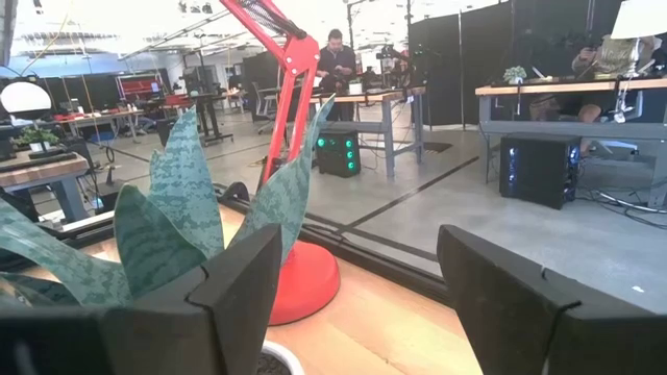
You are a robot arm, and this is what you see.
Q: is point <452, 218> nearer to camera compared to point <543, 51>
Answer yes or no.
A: Yes.
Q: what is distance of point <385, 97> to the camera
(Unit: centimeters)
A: Approximately 319 cm.
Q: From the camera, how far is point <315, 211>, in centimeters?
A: Approximately 284 cm.
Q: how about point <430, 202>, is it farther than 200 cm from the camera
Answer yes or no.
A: Yes.
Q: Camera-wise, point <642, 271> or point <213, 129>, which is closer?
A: Point <642, 271>.
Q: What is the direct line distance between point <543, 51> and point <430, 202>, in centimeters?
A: Approximately 191 cm.
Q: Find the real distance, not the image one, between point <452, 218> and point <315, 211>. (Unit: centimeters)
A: Approximately 109 cm.
